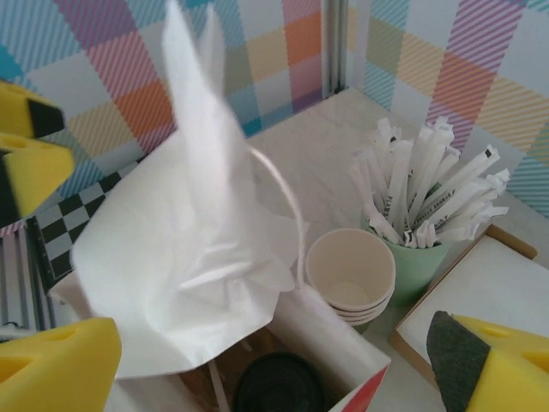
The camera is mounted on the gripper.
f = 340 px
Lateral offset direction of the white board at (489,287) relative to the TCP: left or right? right
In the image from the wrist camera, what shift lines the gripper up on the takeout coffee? right by 0.6 centimeters, down by 21.4 centimeters
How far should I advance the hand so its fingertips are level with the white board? 26.3 centimeters
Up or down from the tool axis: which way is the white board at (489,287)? down
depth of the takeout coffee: 30.9 centimeters
